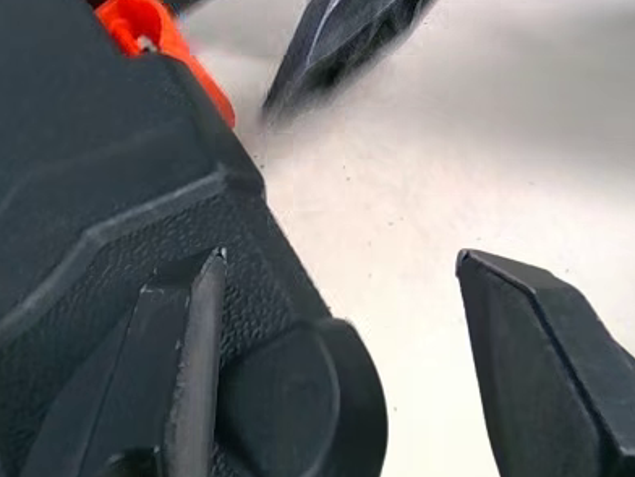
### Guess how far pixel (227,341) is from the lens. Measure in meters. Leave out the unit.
0.103

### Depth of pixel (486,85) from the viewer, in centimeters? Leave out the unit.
21.2

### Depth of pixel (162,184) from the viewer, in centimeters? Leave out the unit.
11.9

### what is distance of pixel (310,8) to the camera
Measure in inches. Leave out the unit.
5.8

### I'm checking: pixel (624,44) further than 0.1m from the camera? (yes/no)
yes

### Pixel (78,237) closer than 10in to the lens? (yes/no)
yes

